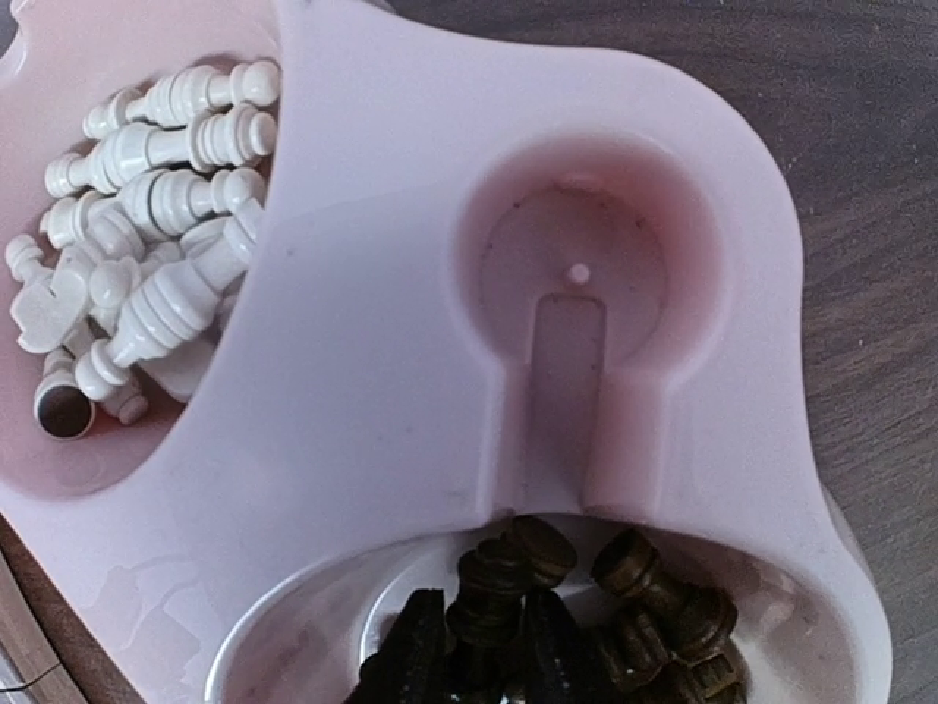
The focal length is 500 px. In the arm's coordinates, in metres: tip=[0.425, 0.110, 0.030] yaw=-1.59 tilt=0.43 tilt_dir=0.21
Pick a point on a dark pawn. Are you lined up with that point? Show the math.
Dark pawn: at (695, 615)
Going straight down, the gripper lands at: (483, 614)
Error right in the picture: about 0.042 m
Error up in the picture: about 0.002 m
Picture right, in the arm's axes = (cos(yaw), sin(yaw)) = (cos(-1.59), sin(-1.59)) = (-0.019, -1.000)
Picture up, in the arm's axes = (-sin(yaw), cos(yaw)) = (1.000, -0.019)
Move = error right * picture right + error up * picture up = 0.042 * (-0.019, -1.000) + 0.002 * (1.000, -0.019) = (0.001, -0.042) m
Goal = tip + move = (0.425, 0.110) + (0.001, -0.042) = (0.426, 0.068) m
Distance to move = sqrt(0.001^2 + (-0.042)^2) = 0.042 m
Lined up (within 0.02 m)? 0.042 >= 0.02, so no
